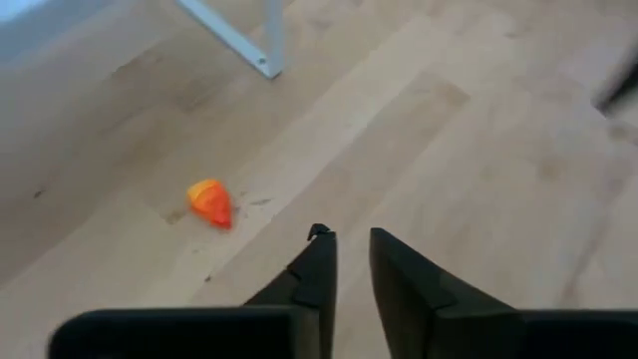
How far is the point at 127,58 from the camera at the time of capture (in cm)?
27.3

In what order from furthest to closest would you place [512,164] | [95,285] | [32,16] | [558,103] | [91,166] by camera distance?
[558,103] > [512,164] > [91,166] > [95,285] > [32,16]

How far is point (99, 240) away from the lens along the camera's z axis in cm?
21.6

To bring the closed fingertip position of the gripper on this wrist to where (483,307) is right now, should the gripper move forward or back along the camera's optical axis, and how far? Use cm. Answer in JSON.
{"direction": "back", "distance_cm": 5.2}

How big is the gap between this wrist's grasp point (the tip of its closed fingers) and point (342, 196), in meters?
0.131

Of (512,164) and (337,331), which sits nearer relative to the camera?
(337,331)

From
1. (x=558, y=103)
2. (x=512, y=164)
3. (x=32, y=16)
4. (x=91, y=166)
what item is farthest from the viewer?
(x=558, y=103)

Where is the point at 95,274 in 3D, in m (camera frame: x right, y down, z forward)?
(-0.147, 0.060, 0.208)

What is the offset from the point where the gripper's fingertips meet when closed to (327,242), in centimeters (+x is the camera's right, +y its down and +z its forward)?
(-0.8, -0.2, -1.7)

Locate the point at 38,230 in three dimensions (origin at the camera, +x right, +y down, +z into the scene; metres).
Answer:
(-0.191, 0.032, 0.216)

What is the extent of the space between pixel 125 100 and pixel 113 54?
0.167ft

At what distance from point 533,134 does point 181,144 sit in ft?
0.952

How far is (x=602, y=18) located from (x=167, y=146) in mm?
443

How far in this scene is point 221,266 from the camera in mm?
216

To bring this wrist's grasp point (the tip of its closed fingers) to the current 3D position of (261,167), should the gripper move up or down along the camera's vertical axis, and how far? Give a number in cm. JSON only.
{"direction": "up", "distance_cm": 3.1}

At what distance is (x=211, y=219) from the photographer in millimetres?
211

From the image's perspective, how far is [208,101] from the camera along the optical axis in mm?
263

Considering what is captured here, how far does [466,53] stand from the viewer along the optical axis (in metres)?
0.302

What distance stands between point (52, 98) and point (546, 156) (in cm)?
40.5

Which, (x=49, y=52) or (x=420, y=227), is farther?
(x=49, y=52)

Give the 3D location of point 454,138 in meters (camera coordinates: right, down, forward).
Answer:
(0.110, -0.037, 0.266)

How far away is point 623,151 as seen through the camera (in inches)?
10.78

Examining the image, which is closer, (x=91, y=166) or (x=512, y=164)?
(x=91, y=166)

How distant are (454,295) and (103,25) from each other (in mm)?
353

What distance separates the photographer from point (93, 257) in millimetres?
212

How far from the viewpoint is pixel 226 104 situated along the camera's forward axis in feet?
0.863

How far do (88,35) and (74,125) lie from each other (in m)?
0.092
